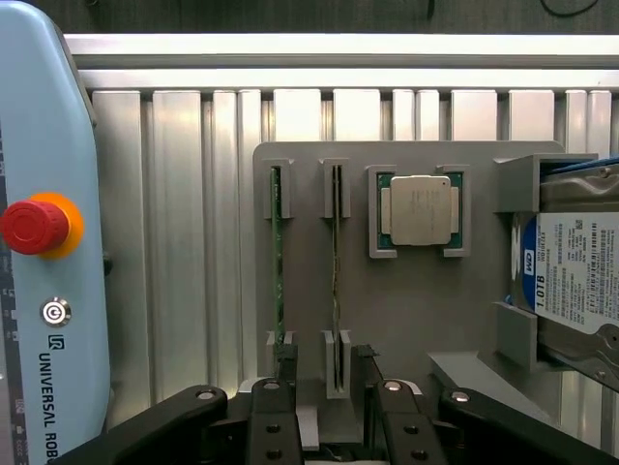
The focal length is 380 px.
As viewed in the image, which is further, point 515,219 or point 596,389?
point 596,389

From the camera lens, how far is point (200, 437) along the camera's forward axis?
94 mm

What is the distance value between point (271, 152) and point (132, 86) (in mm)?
102

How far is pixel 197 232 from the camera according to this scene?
0.843 ft

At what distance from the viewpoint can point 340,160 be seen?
0.22m

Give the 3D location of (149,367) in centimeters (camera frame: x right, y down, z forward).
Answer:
(-10.9, 8.9, 25.9)

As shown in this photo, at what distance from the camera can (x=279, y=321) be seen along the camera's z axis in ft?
0.78

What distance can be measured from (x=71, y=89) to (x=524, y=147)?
0.929 feet

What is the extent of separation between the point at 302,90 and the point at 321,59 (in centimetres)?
2.6

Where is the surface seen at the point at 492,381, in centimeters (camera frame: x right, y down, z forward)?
(10.6, 8.3, 21.8)

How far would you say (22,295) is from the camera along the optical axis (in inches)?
8.59

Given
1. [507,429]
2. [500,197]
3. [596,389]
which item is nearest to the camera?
[507,429]

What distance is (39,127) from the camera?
0.21 m

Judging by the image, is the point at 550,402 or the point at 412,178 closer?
the point at 412,178

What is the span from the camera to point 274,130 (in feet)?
0.83

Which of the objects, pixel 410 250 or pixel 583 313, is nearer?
pixel 583 313

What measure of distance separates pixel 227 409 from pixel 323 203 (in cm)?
14.9

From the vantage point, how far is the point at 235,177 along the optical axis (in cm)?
25.6

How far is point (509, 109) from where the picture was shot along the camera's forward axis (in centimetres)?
25.9

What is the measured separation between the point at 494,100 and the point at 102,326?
29.1 centimetres

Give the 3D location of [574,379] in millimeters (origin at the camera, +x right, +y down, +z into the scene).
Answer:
(190, 101, 269)

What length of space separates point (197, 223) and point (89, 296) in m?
0.08

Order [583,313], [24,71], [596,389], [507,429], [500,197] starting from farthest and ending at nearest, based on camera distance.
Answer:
1. [596,389]
2. [500,197]
3. [24,71]
4. [583,313]
5. [507,429]
